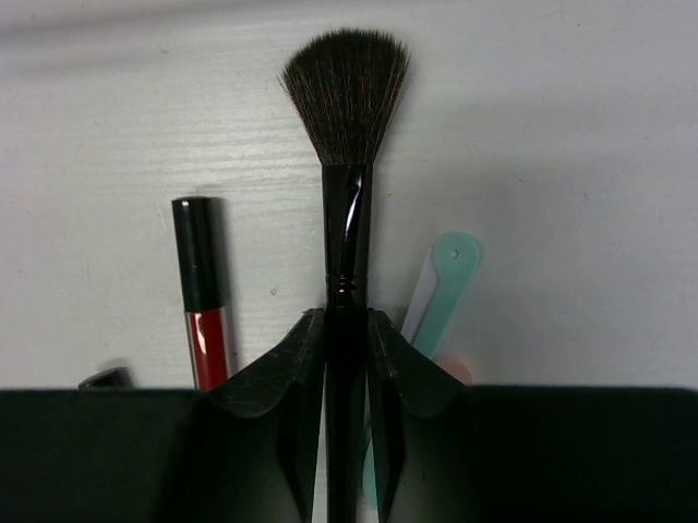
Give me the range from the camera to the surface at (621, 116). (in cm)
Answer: roughly 13.4 cm
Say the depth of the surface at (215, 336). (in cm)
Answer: roughly 14.9 cm
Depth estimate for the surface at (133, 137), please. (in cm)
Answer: roughly 15.0 cm
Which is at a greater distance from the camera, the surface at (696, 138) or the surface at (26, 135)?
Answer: the surface at (26, 135)
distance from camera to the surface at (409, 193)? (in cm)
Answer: roughly 14.4 cm
